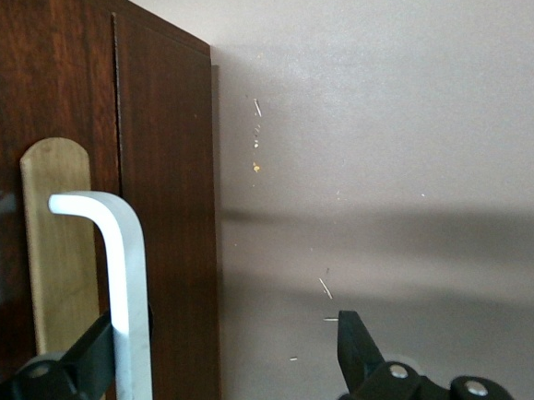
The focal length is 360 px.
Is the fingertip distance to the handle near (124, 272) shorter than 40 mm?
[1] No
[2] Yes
1
